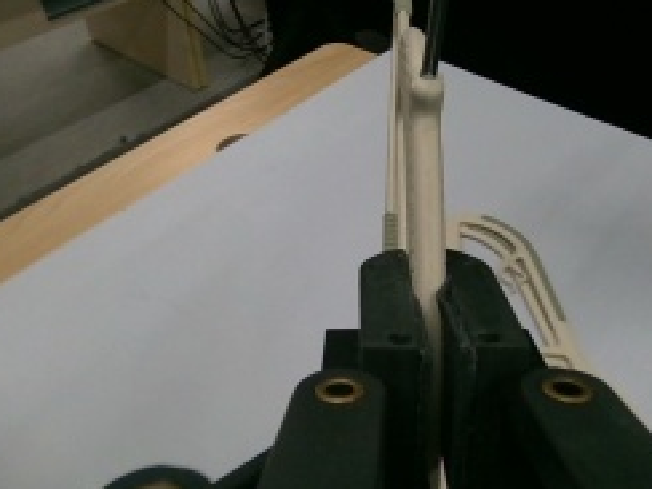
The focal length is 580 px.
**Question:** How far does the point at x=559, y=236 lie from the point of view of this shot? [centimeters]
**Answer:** 46.7

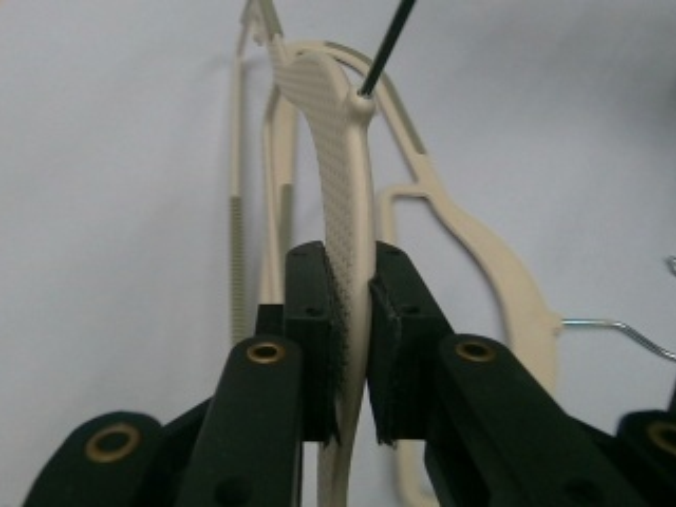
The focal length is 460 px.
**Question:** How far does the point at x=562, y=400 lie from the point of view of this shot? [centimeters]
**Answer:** 19.4

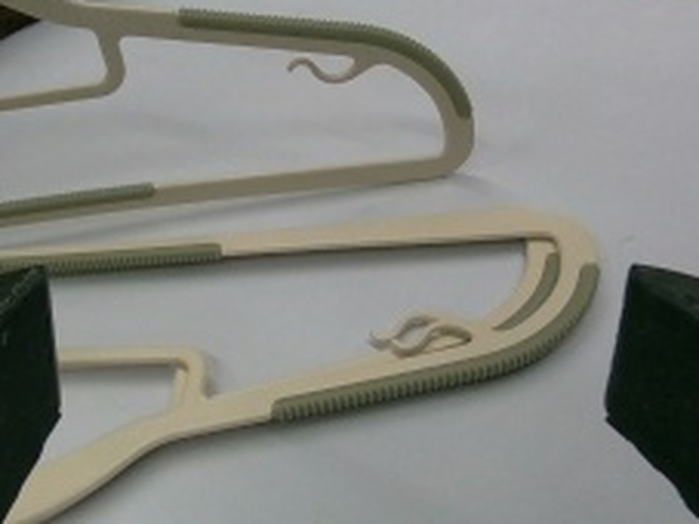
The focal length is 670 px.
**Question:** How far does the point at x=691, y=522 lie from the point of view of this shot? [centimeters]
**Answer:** 17.7

